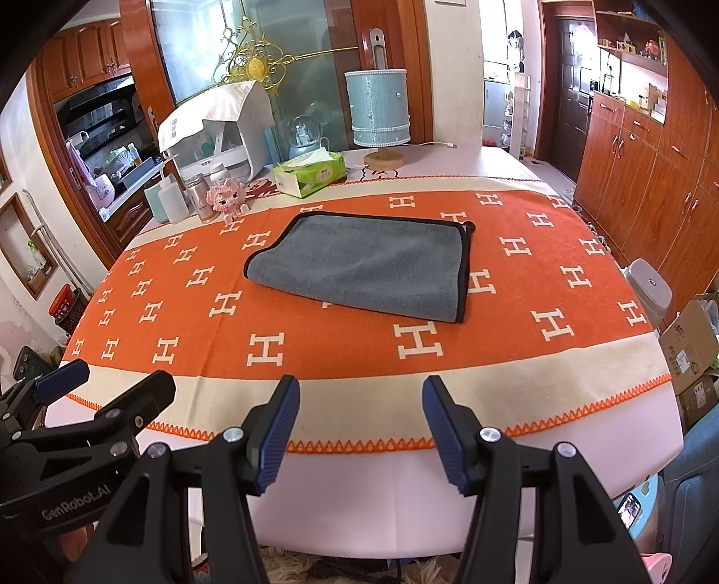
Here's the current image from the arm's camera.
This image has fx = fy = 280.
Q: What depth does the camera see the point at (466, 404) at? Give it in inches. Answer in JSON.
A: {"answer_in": 9.3}
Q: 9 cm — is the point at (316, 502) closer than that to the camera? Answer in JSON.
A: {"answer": false}
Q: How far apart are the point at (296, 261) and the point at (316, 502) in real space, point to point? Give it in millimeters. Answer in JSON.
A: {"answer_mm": 302}
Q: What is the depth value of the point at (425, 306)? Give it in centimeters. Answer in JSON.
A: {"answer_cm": 29.3}
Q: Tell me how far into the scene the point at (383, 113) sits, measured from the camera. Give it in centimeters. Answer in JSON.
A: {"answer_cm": 46.9}
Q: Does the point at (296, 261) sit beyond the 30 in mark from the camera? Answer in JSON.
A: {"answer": false}
